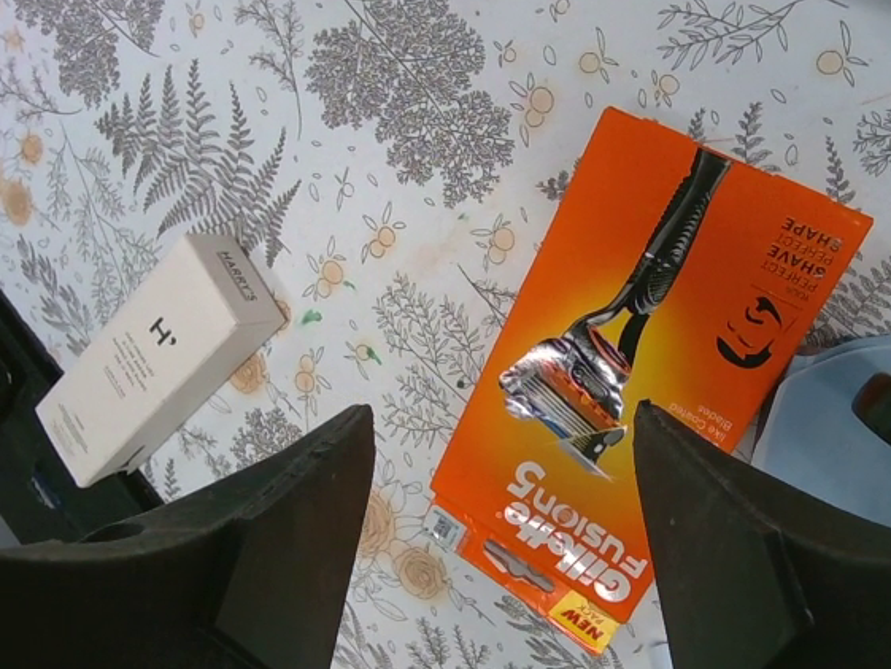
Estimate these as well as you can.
> How wide is the slim white razor box near x=202, y=312, so I know how far to open the claw?
~63 mm.
> Actual length of the orange pack near x=683, y=309, please.
~198 mm.
> I'm curious how wide the orange pack near x=683, y=309 is.
~97 mm.
> Determine the distance from the slim white razor box near x=202, y=312 to the orange pack near x=683, y=309.
~227 mm.
> From where the camera stands, is the slim white razor box near x=202, y=312 or the orange pack near x=683, y=309 closer?
The orange pack.
